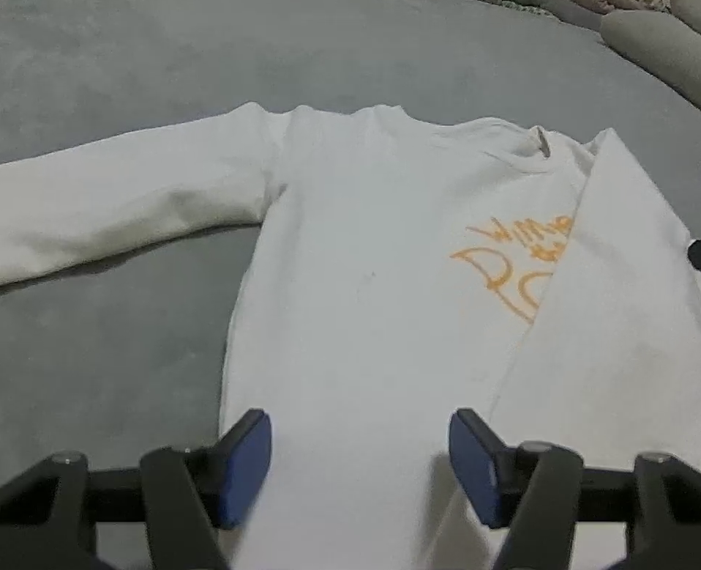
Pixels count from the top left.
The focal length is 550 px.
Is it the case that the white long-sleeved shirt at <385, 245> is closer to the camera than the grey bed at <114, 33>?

yes

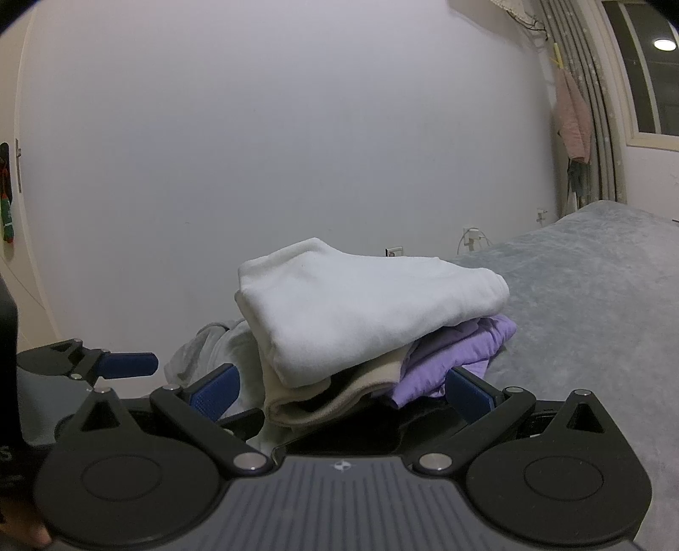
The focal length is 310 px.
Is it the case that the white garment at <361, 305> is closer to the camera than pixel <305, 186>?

yes

